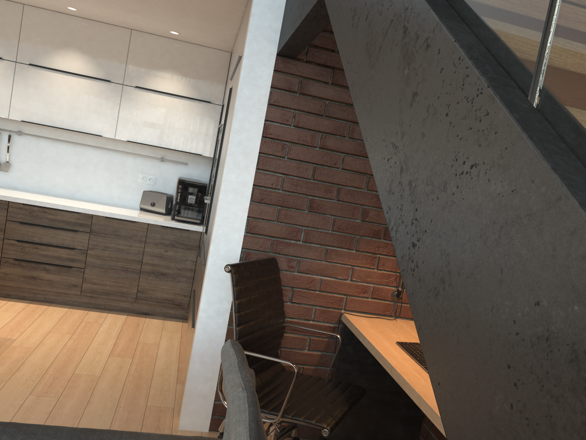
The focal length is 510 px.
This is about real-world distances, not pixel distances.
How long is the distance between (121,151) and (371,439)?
3.31m

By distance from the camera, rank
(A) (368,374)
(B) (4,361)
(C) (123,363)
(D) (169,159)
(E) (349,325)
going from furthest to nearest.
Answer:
1. (D) (169,159)
2. (C) (123,363)
3. (B) (4,361)
4. (A) (368,374)
5. (E) (349,325)

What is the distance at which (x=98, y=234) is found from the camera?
13.9ft

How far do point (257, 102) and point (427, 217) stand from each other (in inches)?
80.0

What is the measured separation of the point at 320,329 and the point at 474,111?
2304 millimetres

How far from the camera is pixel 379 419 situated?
2864mm

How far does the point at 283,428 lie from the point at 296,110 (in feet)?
4.98

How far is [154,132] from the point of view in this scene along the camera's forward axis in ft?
14.7

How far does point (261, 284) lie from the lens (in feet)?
7.95

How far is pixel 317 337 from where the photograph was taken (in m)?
2.77

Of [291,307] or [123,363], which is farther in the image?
[123,363]

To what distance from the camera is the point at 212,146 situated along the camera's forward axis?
4.58 m

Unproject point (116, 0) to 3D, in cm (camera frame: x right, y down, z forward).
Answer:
(-124, -154, 355)

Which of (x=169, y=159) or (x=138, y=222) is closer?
(x=138, y=222)

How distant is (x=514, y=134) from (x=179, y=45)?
436 cm

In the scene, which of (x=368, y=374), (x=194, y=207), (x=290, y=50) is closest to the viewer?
(x=290, y=50)

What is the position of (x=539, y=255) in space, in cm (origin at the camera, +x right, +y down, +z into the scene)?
(21, 3, 43)

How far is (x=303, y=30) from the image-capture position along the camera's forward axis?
2050 mm

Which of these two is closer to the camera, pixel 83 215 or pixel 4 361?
pixel 4 361

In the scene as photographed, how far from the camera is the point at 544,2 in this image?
55cm

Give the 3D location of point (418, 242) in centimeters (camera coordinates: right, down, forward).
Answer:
(16, 3, 66)

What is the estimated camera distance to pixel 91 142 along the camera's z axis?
15.4 ft

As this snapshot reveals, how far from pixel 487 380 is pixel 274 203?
2197 millimetres
